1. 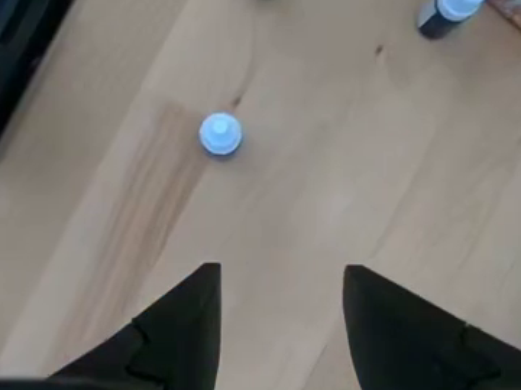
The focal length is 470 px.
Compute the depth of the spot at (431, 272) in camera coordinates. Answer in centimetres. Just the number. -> 24.0
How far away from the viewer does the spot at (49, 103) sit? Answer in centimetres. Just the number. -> 22.9
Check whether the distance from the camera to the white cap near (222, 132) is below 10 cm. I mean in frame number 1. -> Nope.
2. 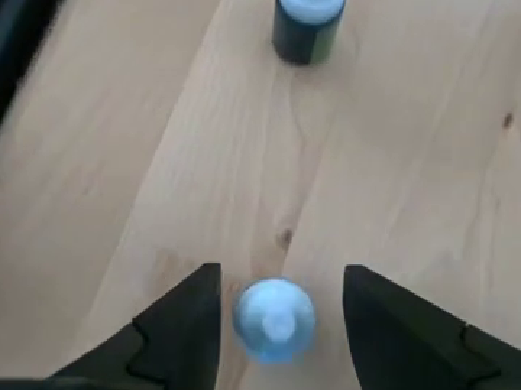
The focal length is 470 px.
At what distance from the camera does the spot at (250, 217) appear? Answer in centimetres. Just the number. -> 13.7
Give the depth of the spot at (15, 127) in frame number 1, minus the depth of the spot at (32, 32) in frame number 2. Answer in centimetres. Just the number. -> 7.6
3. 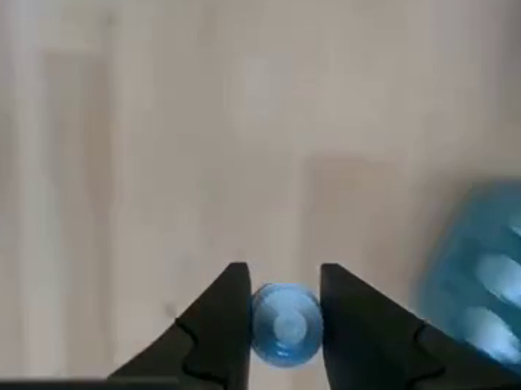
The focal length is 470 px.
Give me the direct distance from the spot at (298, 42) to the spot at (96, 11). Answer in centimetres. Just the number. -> 9.6
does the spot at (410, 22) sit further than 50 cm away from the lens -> Nope.
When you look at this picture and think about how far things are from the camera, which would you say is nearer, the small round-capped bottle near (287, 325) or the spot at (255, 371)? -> small round-capped bottle near (287, 325)
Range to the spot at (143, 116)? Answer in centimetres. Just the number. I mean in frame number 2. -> 14.4
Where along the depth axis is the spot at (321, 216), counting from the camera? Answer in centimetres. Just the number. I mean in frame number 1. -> 23.6
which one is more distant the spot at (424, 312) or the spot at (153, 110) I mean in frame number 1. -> spot at (153, 110)
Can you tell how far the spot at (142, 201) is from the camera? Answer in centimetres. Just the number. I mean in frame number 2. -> 13.8
